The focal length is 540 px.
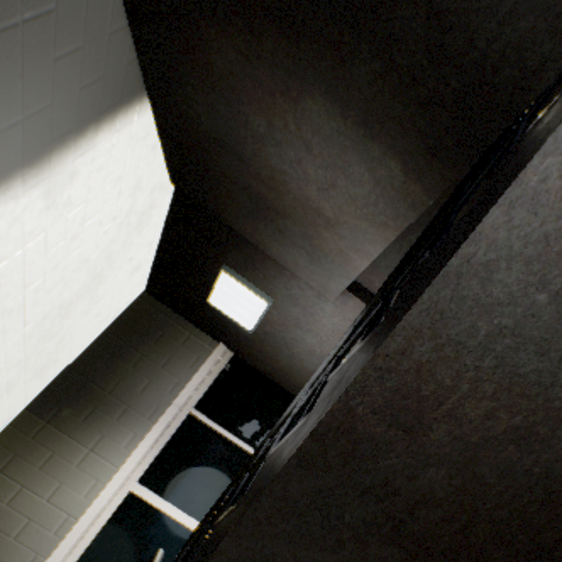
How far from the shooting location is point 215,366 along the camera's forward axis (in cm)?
547

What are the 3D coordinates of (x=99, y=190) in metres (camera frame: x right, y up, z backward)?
(-1.02, 0.47, -3.37)

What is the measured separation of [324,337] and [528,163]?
374 centimetres

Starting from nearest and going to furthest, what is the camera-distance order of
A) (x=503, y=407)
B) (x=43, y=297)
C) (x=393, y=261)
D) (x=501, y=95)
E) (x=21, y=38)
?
1. (x=503, y=407)
2. (x=501, y=95)
3. (x=21, y=38)
4. (x=43, y=297)
5. (x=393, y=261)

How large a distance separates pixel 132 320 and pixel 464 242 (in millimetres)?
4549

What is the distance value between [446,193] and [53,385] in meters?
3.48

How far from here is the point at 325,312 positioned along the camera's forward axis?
4.52m

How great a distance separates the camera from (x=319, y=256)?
3.61 m

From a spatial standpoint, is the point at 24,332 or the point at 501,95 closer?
the point at 501,95

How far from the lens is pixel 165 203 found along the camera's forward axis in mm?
4550

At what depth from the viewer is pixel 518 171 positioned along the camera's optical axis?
3.53 feet

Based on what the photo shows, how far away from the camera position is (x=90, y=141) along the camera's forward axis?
298 centimetres

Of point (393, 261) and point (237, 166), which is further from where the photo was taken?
point (393, 261)

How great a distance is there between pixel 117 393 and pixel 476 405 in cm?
412

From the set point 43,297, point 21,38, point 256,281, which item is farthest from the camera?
point 256,281

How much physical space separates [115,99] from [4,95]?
2.56ft

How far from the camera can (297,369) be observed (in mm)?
5147

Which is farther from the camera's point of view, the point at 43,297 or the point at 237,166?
the point at 43,297

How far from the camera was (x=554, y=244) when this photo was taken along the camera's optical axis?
1.06 m

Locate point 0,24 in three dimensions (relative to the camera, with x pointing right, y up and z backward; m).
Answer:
(-0.89, 0.79, -2.04)

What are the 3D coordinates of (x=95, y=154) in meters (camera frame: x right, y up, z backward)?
(-0.94, 0.61, -3.10)

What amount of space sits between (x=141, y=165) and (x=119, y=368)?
2011 millimetres

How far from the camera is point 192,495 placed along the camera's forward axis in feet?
15.1
